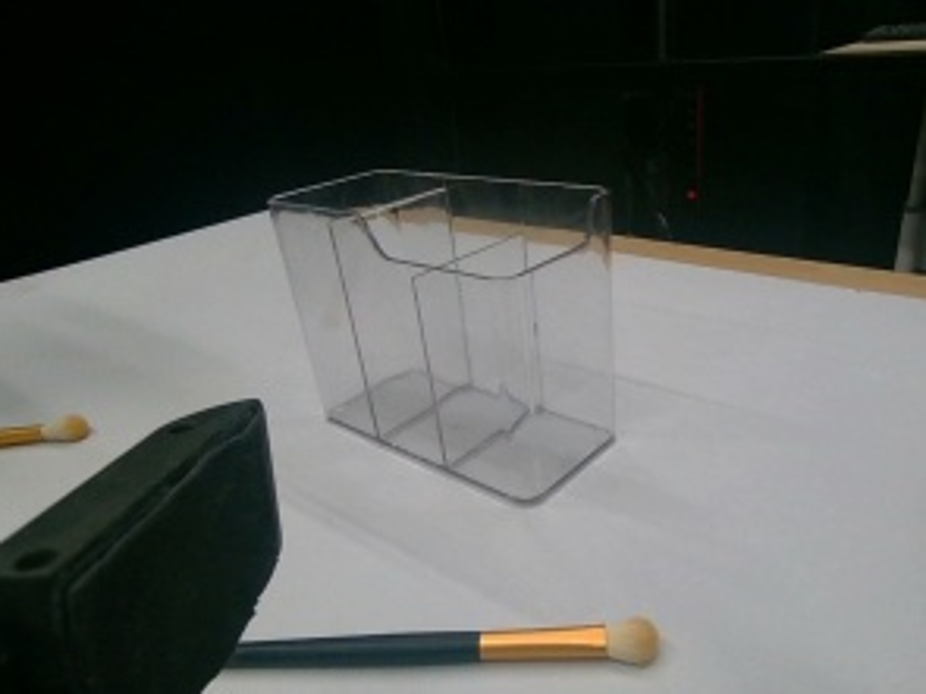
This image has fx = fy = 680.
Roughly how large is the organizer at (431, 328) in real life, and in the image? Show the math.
True size: about 12.2 cm
Opposite edges: (442, 177), (442, 469)
Apparent size = 469 - 177 = 292 px
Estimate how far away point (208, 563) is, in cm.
6.7
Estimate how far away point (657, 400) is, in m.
0.307
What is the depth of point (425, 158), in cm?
148.3
